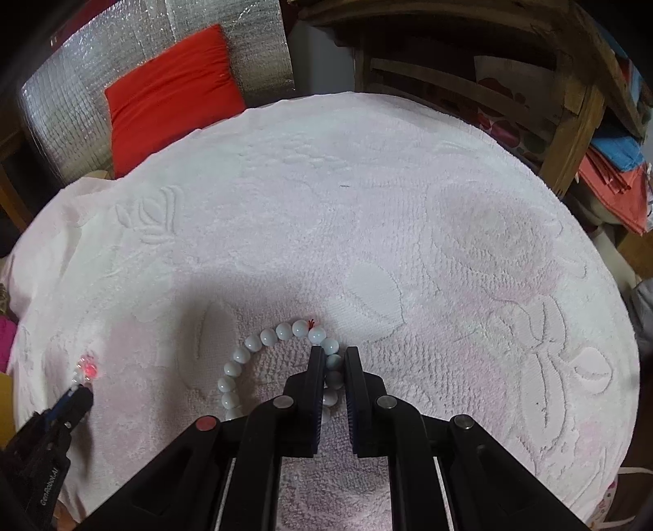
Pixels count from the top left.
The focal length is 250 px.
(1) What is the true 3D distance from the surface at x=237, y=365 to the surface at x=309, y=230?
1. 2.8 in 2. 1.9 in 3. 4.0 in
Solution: 3
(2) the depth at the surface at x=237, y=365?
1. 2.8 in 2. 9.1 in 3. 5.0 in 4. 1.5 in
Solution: 3
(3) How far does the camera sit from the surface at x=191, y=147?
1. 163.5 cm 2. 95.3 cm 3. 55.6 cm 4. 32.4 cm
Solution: 4
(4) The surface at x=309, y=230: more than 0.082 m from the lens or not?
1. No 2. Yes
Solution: 2
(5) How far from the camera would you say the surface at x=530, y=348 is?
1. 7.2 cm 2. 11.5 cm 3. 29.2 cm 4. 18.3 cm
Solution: 2
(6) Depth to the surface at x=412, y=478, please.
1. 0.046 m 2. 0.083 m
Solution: 1
